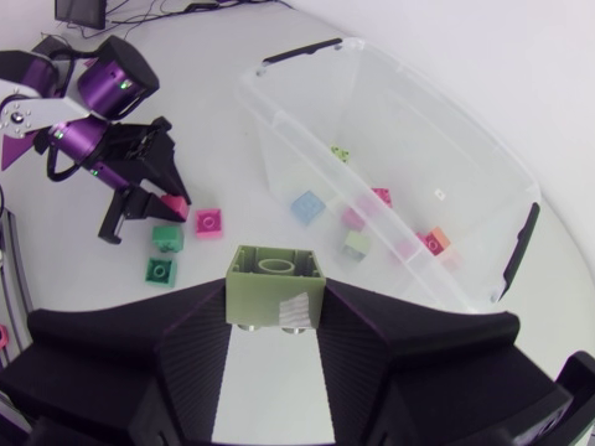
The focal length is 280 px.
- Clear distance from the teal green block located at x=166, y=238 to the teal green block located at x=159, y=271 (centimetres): 1.3 cm
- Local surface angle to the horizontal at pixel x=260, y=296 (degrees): 35°
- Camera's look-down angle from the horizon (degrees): 63°
